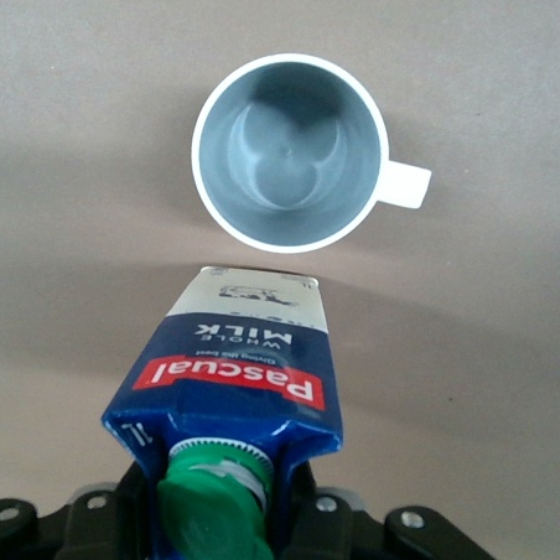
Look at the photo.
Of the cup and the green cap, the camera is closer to the green cap.
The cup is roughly 80 millimetres across.
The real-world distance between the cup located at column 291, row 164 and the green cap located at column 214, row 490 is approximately 214 millimetres.
